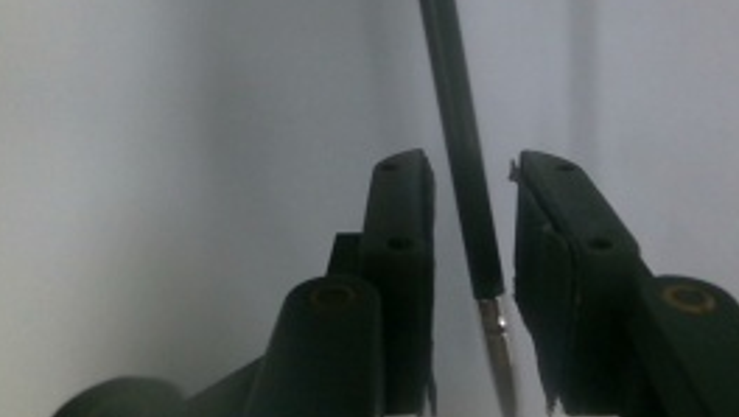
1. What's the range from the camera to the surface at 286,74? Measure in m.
Roughly 0.152 meters
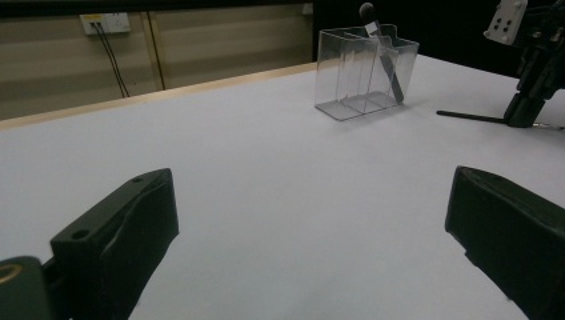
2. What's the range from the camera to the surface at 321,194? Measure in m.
Roughly 0.254 meters
